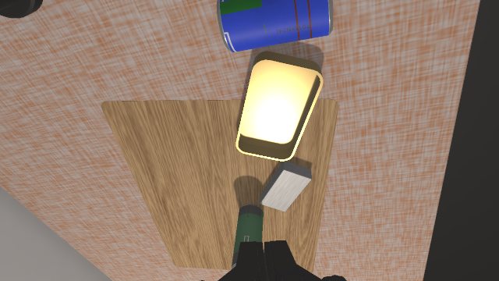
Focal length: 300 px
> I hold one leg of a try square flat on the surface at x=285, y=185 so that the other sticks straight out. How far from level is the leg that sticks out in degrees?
90°
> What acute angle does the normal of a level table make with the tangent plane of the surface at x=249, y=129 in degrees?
90°
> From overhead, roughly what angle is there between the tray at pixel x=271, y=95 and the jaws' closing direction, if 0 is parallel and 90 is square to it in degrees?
79°
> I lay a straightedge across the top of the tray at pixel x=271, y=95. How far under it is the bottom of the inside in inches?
0.9 inches
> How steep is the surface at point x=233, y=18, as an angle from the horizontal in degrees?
24°
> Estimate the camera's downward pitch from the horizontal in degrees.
49°
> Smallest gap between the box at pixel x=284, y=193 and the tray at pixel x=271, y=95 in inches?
0.9 inches
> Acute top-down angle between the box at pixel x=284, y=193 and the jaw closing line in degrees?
69°
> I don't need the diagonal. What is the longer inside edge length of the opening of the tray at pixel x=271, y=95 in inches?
6.5 inches
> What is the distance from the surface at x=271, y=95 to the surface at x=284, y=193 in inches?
8.0 inches
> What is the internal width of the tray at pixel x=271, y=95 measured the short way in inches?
3.5 inches
